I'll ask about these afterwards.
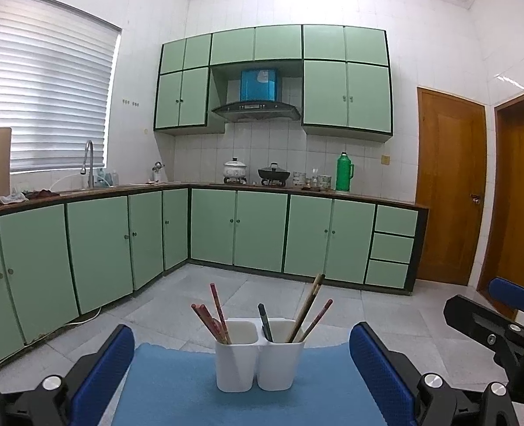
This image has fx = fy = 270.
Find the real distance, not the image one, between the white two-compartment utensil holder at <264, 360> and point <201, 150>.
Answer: 2.82 m.
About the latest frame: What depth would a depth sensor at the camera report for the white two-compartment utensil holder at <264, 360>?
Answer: 0.39 m.
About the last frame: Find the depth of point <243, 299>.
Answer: 1.88 m.
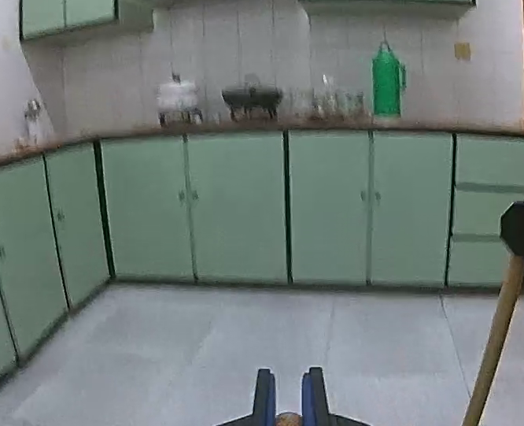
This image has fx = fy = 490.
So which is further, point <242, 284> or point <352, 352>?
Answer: Point <242, 284>.
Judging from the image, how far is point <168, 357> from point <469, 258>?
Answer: 1.37 m.
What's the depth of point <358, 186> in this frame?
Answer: 2.06 m.
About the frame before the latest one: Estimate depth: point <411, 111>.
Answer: 2.32 m.
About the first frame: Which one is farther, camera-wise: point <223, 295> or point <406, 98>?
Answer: Point <406, 98>.
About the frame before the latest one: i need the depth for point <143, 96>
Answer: 2.37 m.
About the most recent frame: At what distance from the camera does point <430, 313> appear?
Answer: 1.96 m.
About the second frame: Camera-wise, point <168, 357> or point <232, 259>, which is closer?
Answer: Point <168, 357>.
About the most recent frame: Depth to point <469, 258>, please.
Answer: 2.03 m.
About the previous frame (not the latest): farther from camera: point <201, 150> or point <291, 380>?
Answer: Point <201, 150>.
